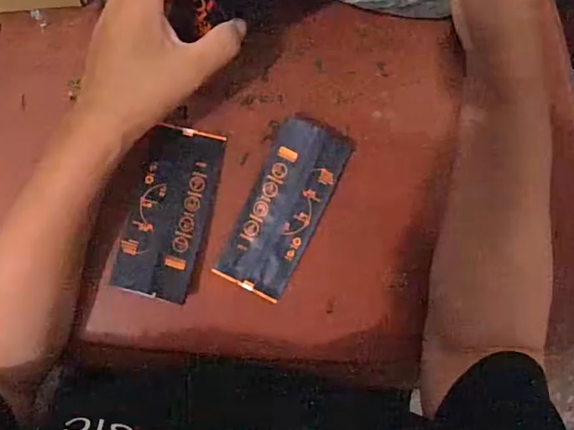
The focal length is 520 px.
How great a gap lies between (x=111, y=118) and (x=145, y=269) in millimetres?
115

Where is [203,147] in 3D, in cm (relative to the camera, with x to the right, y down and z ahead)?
(-6.3, -5.2, 39.0)

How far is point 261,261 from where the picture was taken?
386 mm

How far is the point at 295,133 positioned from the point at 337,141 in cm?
3.3

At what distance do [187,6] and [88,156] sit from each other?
0.13 m

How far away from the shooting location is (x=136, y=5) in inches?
11.40

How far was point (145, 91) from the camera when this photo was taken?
0.30 meters

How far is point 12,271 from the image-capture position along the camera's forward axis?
0.29 m

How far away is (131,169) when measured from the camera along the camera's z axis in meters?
0.38

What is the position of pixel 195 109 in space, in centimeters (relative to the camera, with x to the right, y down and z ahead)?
(-7.0, -8.3, 39.4)

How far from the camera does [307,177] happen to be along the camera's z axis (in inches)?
15.27

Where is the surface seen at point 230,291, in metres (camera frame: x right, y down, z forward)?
(-0.041, 0.057, 0.380)

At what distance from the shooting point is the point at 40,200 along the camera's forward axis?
29.8cm

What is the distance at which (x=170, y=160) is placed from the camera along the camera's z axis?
382 millimetres

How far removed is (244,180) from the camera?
392 mm

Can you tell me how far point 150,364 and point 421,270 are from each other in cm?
22.2
